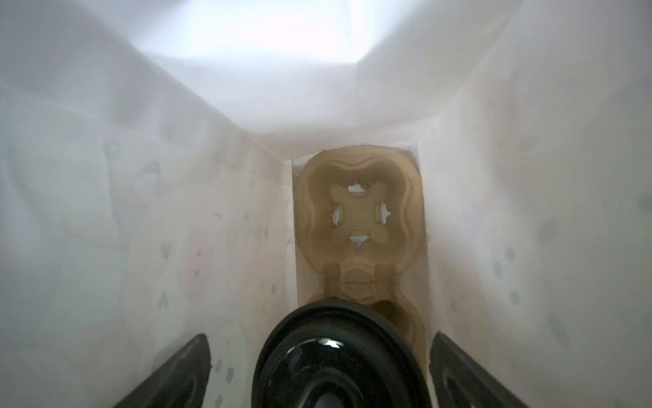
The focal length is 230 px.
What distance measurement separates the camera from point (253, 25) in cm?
6.0

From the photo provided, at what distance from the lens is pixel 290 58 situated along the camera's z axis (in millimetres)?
72

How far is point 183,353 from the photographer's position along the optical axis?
7.8 cm

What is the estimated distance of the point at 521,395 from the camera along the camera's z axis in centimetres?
8.4

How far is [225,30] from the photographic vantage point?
0.062 metres

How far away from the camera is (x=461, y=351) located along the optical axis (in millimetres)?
78

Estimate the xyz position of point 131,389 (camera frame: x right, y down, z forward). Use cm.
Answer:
(-6.2, 5.4, 7.5)

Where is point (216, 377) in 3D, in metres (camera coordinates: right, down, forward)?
(-0.049, 0.072, 0.108)

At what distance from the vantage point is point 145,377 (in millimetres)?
79

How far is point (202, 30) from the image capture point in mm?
61
